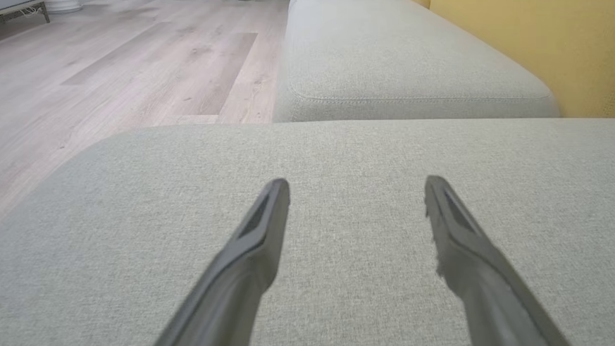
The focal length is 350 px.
Looking through the camera, point (402, 84) is about 61 cm away.
The distance from the camera to point (139, 174) is 36 cm.
Seen from the camera, point (551, 168) lies at a depth of 32 cm.
The depth of point (513, 209) is 27 cm.
The straight-line distance between point (327, 12) and point (59, 2) is 265 cm.
The camera sees point (57, 109) at a depth of 136 cm.
The distance between the lens and point (327, 12) is 107 cm.
